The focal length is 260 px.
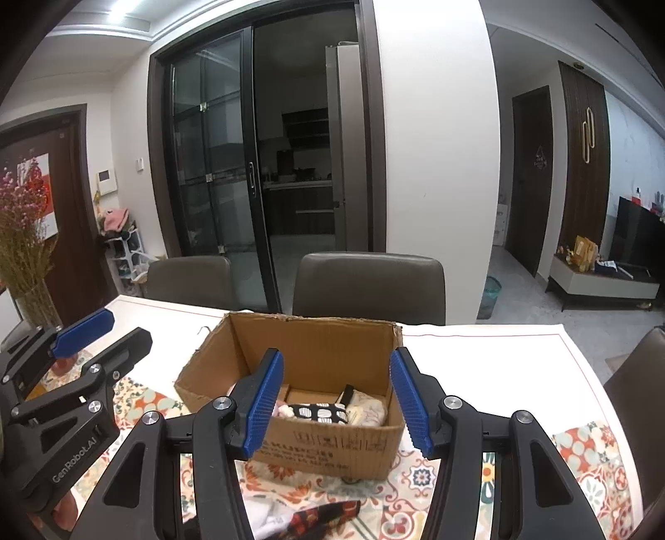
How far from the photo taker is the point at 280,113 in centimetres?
279.5

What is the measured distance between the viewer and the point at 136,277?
1489 mm

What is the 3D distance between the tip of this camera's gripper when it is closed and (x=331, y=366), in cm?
22.6

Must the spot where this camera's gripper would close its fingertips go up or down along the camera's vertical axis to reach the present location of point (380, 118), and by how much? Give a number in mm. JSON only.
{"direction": "up", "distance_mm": 823}

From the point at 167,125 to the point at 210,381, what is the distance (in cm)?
185.6

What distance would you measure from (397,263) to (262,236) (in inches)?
44.31

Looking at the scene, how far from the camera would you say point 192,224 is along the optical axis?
1.605 meters

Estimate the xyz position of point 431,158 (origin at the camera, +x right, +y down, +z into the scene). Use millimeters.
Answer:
(450, -605, 1047)

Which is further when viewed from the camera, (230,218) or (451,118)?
(230,218)

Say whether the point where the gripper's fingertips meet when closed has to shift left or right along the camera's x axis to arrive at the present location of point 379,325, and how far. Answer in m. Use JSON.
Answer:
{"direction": "right", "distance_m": 0.050}

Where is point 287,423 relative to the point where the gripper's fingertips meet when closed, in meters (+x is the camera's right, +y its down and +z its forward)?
(-0.042, 0.078, 0.059)

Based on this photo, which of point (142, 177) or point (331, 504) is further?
point (142, 177)

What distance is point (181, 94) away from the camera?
112.5 cm

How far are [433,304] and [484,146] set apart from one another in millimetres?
945

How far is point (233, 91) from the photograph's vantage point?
3.607 feet

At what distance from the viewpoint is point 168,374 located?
1.351 feet

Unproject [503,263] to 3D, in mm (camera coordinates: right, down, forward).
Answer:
(1919, -261, 2494)

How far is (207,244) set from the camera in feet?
5.425

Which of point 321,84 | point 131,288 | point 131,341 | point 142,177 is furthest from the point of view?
point 321,84

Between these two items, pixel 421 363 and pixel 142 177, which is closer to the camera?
pixel 421 363

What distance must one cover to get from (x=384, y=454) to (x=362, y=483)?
0.102 meters

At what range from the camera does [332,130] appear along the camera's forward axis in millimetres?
1290

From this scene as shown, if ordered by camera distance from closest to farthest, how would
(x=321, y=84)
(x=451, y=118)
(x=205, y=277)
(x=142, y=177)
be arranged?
(x=205, y=277), (x=451, y=118), (x=142, y=177), (x=321, y=84)

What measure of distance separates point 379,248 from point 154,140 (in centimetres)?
169.3

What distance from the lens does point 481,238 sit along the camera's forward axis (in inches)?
45.98

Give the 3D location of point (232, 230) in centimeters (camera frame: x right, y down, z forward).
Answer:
(-68.9, -36.6, 156.7)

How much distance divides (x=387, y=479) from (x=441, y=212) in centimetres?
118.7
